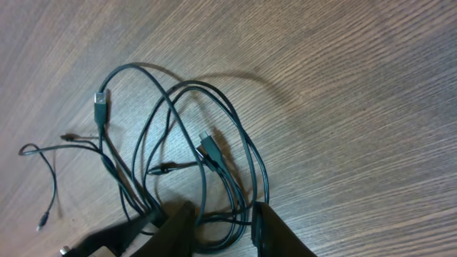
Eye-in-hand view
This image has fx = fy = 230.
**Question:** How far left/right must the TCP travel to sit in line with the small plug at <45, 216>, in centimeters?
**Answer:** left: 31.4

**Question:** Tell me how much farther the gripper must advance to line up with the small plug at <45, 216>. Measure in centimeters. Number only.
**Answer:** 22.2

